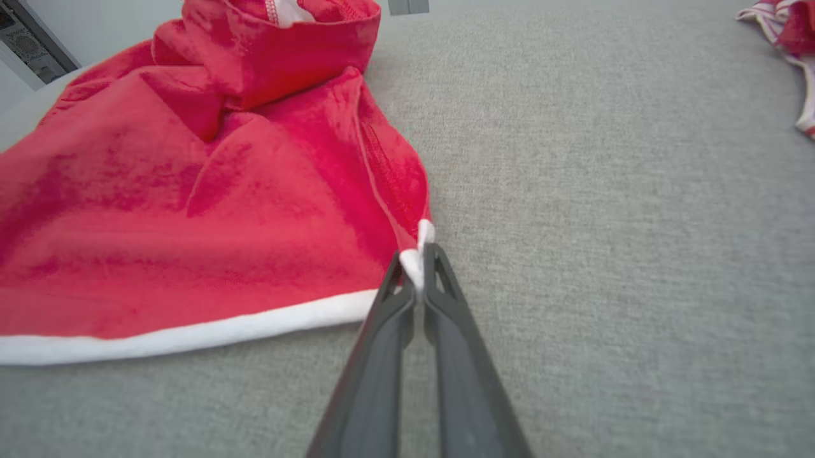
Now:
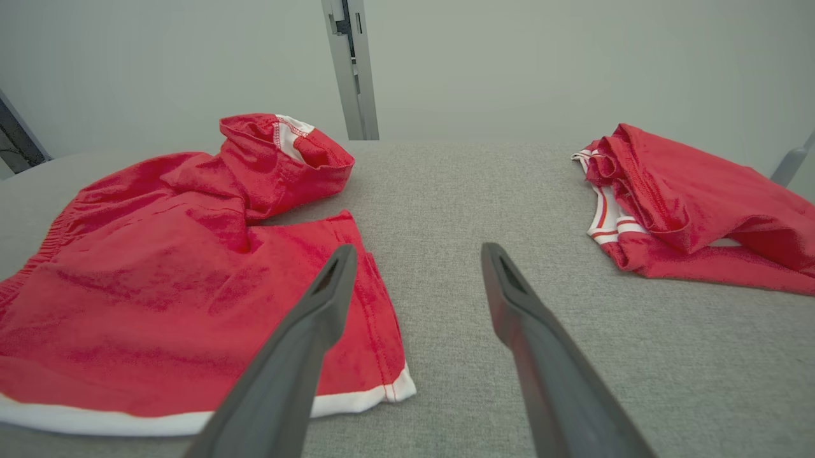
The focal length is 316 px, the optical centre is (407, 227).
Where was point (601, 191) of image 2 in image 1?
[804, 62]
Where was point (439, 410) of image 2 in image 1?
[557, 428]
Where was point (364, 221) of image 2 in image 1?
[416, 109]
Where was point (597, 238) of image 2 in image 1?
[813, 135]
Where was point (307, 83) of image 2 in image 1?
out of view
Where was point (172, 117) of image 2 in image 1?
hidden
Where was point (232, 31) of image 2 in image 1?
out of view
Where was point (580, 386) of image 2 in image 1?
on the gripper
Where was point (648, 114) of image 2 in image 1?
out of view
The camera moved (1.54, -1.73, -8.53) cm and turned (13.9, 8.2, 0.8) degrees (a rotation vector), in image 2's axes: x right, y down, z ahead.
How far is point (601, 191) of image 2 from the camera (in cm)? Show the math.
Same point in image 1: (804, 62)
Lens distortion: too large to triangulate
Depth ≈ 29.5 cm
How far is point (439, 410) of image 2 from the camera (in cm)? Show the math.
Same point in image 1: (557, 428)
Lens distortion: small
Without the rotation = (557, 428) rotated by (-13.9, -8.2, -0.8) degrees = (533, 537)
Disparity in y = 537 - 410 = 127 px
Pixels from centre = 537 - 227 = 310 px
Depth = (focal length · move down - pixels from centre · move ahead) / disparity = (316 · (-1.73) - 310 · (-8.53)) / 127 = (-546.68 - (-2644.3)) / 127 = 2097.62 / 127 = 16.5 cm
